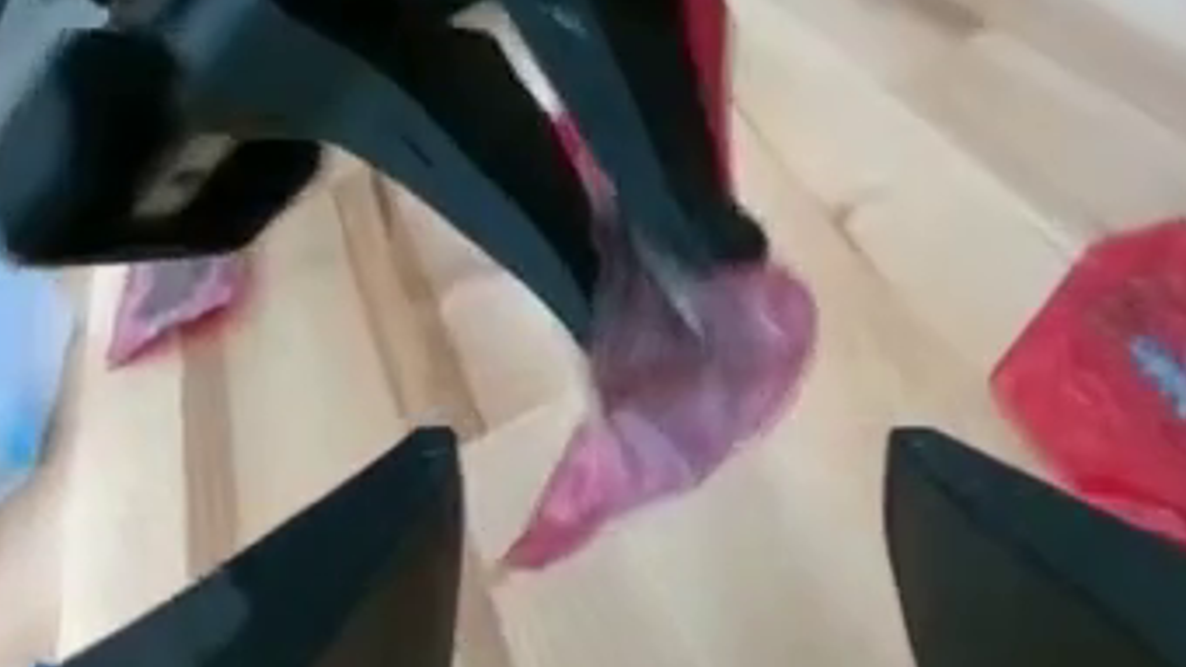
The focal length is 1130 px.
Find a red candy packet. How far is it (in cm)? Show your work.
Location: (183, 288)
Edge pixels: (111, 324), (237, 256)
Size in pixels = sqrt((237 - 111)^2 + (324 - 256)^2) = 143 px
Actual size ≈ 6.0 cm
Distance from the camera = focal length * actual size / size in pixels = 1130 * 6.0 / 143 = 47.4 cm
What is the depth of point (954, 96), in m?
0.360
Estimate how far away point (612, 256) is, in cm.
16.1
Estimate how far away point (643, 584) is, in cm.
27.0
